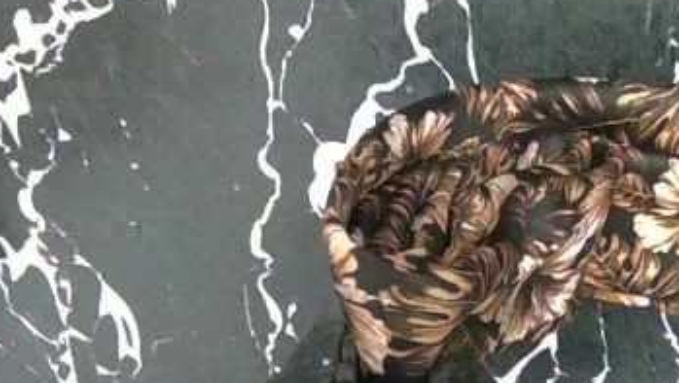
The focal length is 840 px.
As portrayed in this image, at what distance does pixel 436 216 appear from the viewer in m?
0.13

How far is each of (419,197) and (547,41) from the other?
0.07 metres

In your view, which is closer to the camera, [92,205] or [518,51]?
[518,51]

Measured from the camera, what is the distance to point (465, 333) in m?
0.12

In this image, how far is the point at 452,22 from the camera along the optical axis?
19.4 centimetres

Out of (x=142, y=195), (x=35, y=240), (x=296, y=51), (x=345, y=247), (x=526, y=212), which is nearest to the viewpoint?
(x=345, y=247)

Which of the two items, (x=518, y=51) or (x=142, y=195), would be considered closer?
(x=518, y=51)

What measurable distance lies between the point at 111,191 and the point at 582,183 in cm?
14.9

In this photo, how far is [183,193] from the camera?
0.24 metres

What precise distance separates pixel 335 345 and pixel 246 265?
0.378ft

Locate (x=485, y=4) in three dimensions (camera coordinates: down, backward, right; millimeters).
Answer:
(-42, -190, 33)

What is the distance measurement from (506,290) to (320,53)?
0.09 metres

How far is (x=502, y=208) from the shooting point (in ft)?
0.45

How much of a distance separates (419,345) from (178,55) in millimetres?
138

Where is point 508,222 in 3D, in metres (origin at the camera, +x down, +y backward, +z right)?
(0.005, -0.138, 0.028)

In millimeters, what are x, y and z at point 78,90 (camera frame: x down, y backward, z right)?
(-28, -245, -73)

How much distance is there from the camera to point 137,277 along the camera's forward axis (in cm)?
25.3

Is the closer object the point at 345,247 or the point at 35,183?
the point at 345,247

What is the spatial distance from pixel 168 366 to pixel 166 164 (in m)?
0.06

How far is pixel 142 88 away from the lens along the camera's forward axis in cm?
23.5

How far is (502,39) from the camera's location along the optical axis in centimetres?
19.0

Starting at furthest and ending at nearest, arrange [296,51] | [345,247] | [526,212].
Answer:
[296,51]
[526,212]
[345,247]

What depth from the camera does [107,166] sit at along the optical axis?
24.7 cm
